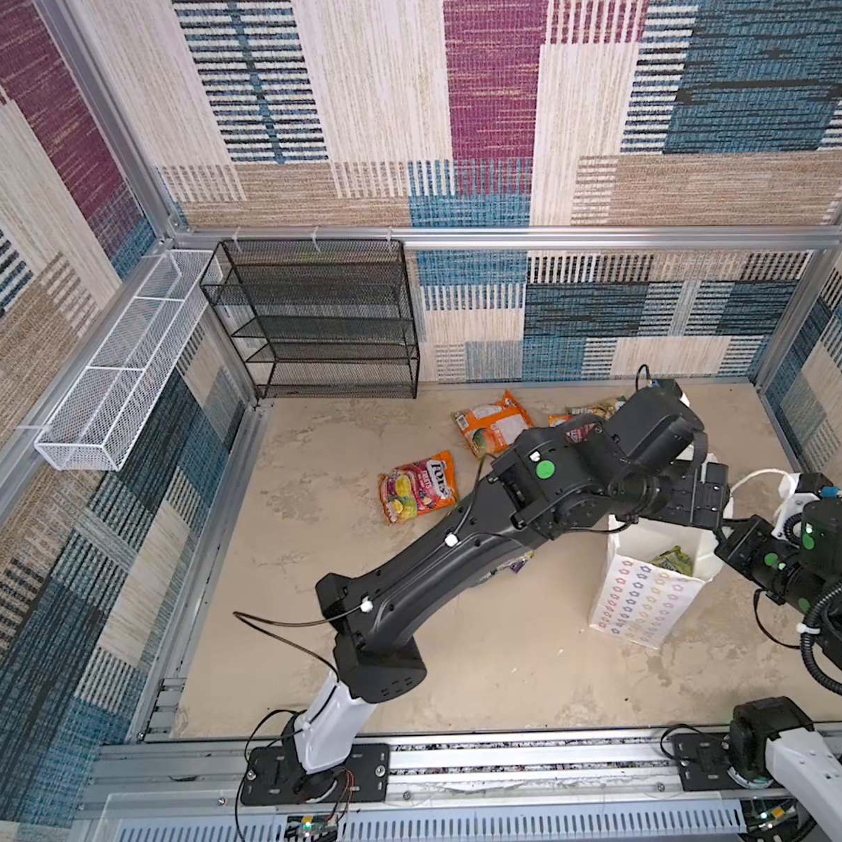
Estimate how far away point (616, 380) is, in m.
1.293
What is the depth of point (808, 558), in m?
0.529
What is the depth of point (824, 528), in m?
0.510
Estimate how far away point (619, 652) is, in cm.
85.8
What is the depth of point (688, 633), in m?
0.877
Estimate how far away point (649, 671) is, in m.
0.840
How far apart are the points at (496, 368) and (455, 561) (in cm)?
86.1
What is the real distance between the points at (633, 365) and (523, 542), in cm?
92.4
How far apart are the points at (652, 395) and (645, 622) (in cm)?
46.2
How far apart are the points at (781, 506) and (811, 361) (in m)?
0.622
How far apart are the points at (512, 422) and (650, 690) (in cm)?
55.9
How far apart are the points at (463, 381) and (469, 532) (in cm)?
86.4
